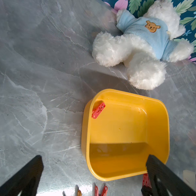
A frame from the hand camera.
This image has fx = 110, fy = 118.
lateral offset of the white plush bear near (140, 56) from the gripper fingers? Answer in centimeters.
Roughly 9.7 centimeters right.
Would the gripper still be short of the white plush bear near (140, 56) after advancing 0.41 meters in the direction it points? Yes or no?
No
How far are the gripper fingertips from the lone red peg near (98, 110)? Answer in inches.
Something like 6.8 inches.
